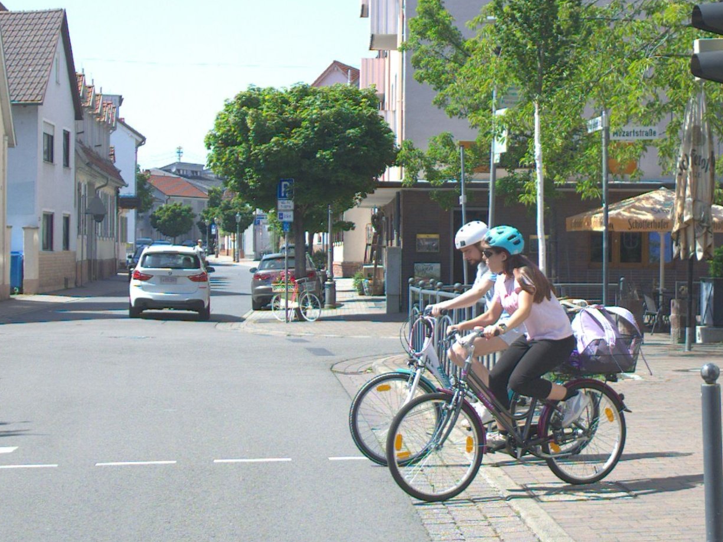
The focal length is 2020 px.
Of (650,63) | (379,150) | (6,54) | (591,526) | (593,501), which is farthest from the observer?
(6,54)

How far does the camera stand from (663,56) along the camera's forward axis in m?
26.8

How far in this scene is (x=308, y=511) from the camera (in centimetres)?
1084

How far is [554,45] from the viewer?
20233mm

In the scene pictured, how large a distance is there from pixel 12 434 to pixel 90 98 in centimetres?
5417

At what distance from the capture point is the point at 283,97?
4330 cm

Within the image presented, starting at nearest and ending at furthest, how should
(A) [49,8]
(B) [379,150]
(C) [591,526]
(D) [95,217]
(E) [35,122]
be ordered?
1. (C) [591,526]
2. (B) [379,150]
3. (E) [35,122]
4. (A) [49,8]
5. (D) [95,217]

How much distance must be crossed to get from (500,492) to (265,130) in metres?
31.6

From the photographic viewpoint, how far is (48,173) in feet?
203

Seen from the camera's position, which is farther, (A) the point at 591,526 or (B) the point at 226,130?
(B) the point at 226,130

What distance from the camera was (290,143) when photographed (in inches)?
1640

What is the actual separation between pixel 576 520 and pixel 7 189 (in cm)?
4389

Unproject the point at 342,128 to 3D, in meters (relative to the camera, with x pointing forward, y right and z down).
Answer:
(42.04, -0.39, -2.94)

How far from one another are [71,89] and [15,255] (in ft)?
38.3

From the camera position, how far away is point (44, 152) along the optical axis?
6201 cm

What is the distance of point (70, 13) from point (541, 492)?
55968 millimetres

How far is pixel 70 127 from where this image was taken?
6490cm

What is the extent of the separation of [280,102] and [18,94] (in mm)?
13754

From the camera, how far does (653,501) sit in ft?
36.2

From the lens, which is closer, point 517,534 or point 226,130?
point 517,534

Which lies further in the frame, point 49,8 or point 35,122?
point 49,8

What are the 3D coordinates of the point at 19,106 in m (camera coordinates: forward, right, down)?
(54.59, -9.27, -4.43)

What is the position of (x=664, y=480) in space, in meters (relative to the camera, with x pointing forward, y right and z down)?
(11.78, 1.76, 1.21)
